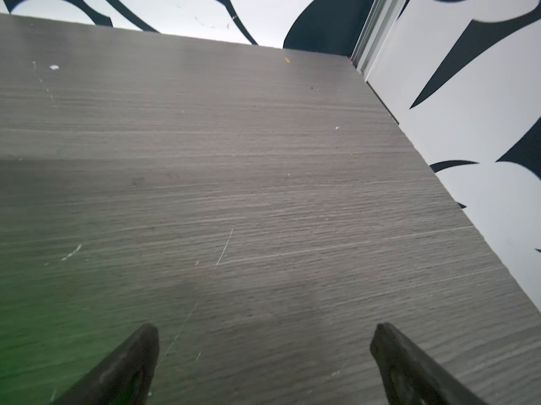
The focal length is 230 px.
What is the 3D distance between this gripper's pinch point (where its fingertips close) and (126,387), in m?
0.054

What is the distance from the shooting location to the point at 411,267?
182mm

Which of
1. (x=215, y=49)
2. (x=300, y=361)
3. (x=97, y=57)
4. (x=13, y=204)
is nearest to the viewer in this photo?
(x=300, y=361)

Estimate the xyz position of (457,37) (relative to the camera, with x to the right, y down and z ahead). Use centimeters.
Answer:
(24.1, -19.7, 28.8)

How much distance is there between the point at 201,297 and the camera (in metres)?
0.140

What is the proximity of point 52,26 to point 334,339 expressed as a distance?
46.4 cm

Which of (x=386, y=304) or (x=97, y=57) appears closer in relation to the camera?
(x=386, y=304)

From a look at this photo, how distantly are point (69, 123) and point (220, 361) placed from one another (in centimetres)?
22.2

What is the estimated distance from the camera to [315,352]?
134mm

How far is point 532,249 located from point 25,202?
445 mm

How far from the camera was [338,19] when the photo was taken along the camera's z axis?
0.392 metres

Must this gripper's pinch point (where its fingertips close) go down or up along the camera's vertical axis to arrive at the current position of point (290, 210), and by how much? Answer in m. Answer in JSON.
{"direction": "up", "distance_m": 0.045}

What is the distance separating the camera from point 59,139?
7.46 inches

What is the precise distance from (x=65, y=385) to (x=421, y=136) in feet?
1.408

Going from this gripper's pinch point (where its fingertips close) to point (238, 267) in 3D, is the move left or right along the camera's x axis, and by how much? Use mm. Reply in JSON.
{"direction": "left", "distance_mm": 24}

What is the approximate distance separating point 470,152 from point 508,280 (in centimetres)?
15.3

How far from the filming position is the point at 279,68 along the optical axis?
0.341 m

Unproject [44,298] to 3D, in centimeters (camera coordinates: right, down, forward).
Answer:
(-12.5, 5.0, 12.7)

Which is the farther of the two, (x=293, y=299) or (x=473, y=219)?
(x=473, y=219)

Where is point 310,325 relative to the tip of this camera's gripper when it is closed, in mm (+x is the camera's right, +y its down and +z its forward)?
(23, 21, 47)

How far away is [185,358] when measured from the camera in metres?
0.123

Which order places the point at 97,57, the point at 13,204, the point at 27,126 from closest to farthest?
the point at 13,204, the point at 27,126, the point at 97,57

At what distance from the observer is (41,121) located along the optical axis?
19.7 centimetres

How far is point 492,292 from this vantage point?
18.5 centimetres

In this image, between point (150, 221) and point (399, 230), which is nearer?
point (150, 221)

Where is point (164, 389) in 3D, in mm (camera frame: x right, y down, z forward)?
(-53, 88, 114)

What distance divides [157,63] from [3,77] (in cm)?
14.1
